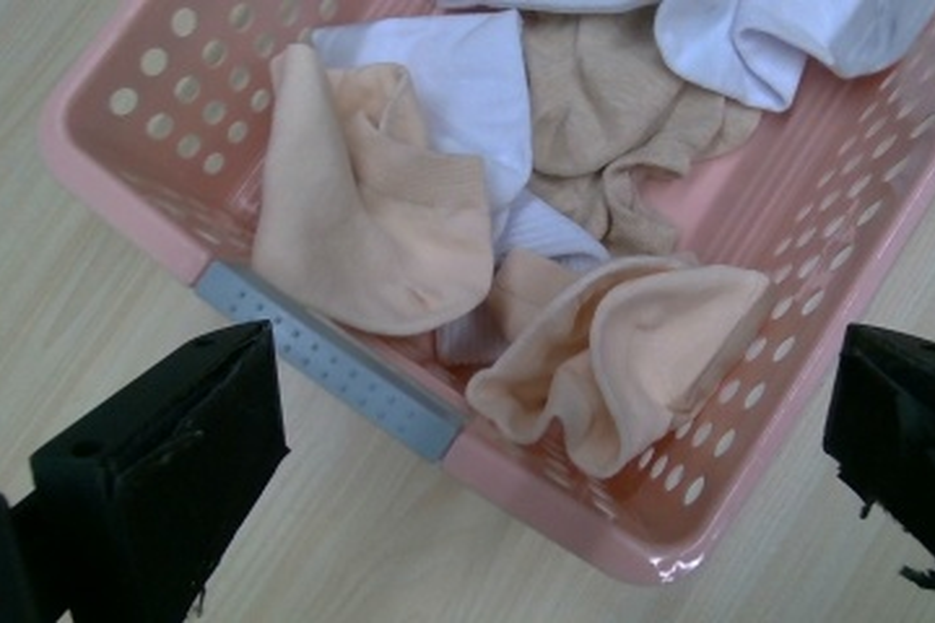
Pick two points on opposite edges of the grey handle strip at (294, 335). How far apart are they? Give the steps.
Real size ≈ 7.9 cm
Edge pixels: (201, 273), (452, 440)
Size in the image = √((452 − 201)² + (440 − 273)²) = 301 px
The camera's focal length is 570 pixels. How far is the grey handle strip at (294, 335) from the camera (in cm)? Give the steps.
Depth = focal length × real size / size in the image = 570 × 7.9 / 301 = 15.0 cm
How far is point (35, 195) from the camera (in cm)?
24.1
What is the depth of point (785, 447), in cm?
21.8
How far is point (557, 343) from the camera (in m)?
0.167
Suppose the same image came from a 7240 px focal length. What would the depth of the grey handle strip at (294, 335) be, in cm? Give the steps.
Depth = focal length × real size / size in the image = 7240 × 7.9 / 301 = 190.0 cm
